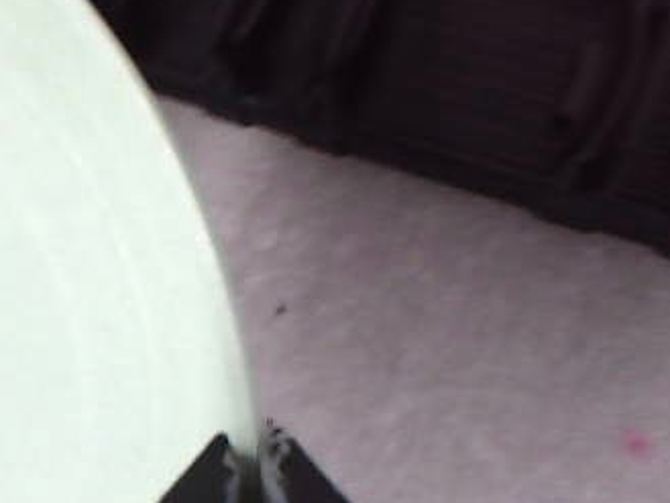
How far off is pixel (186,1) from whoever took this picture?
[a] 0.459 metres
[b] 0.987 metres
a
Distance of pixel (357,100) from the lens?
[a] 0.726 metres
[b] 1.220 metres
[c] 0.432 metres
c
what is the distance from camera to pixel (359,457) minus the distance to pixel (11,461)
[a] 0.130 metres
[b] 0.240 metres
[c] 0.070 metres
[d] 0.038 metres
b
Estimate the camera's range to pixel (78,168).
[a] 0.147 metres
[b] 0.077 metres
a
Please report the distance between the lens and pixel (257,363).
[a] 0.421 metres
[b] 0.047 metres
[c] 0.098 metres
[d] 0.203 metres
a
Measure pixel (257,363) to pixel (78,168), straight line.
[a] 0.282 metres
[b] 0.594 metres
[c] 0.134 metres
a
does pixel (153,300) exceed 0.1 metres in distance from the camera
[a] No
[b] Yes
b
